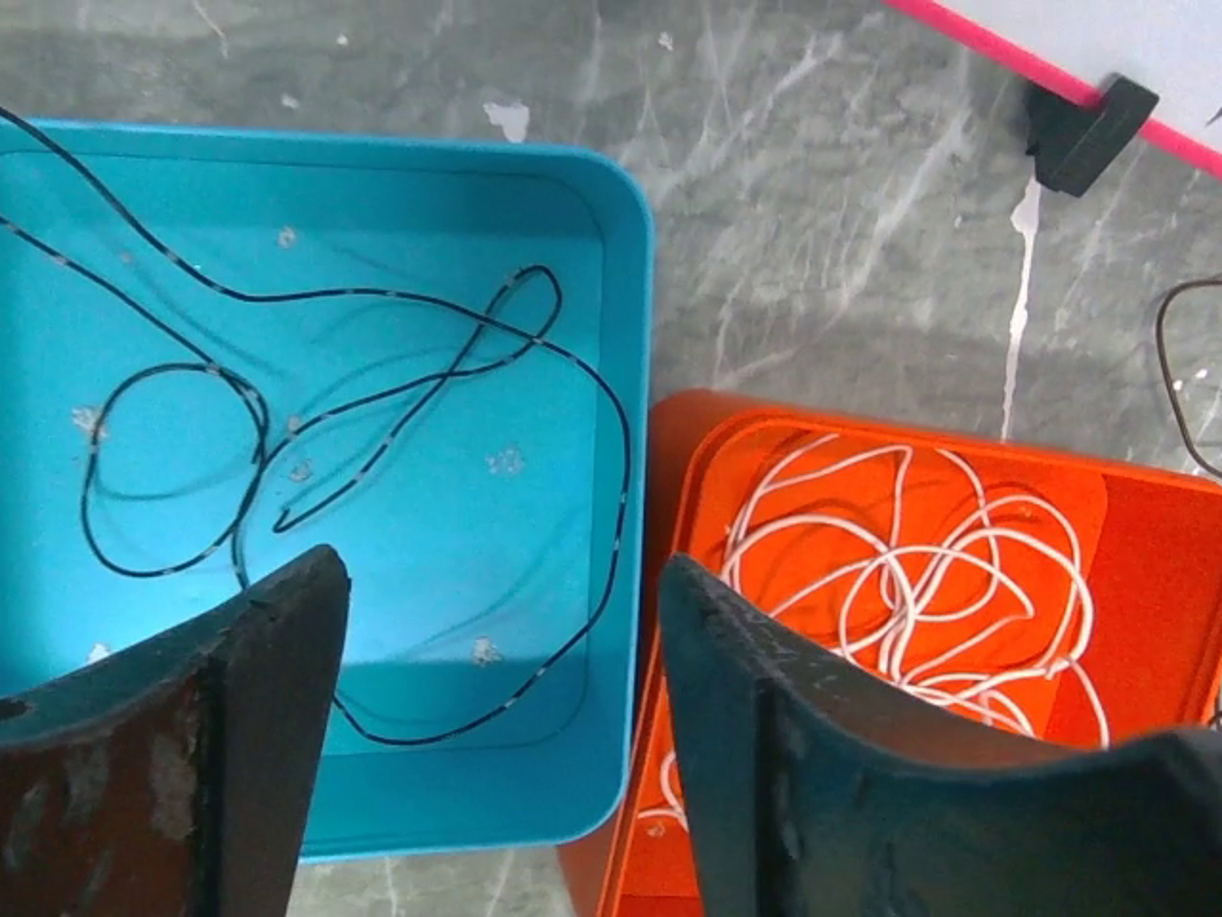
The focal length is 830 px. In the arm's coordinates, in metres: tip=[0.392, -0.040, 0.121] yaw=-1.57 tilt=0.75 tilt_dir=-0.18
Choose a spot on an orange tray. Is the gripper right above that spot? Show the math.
Orange tray: pixel (1169, 539)
Where the gripper would land: (456, 466)
Gap right in the picture ≈ 0.238 m
Gap up in the picture ≈ -0.025 m
Picture right, in the arm's axes = (cos(yaw), sin(yaw)) = (cos(-1.57), sin(-1.57)) = (0.001, -1.000)
Picture up, in the arm's axes = (-sin(yaw), cos(yaw)) = (1.000, 0.001)
Move = gap right × picture right + gap up × picture up = 0.238 × (0.001, -1.000) + (-0.025) × (1.000, 0.001) = (-0.025, -0.238) m
New position = tip + move = (0.392, -0.040) + (-0.025, -0.238) = (0.367, -0.278) m
Length of the move = √((-0.025)² + (-0.238)²) = 0.239 m
Lined up (within 0.02 m)? 0.239 ≥ 0.02, so no
